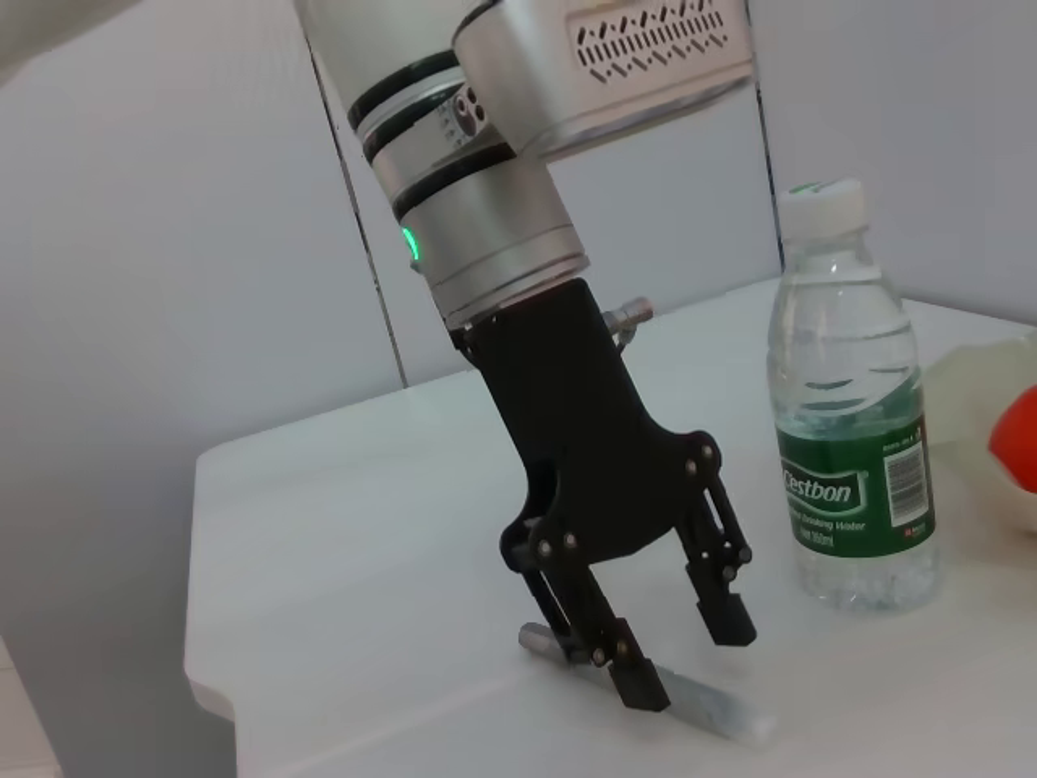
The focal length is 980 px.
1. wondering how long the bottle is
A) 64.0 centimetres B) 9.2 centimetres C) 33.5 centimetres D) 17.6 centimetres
D)
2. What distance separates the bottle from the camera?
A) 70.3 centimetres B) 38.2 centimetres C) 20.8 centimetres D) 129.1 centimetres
B)
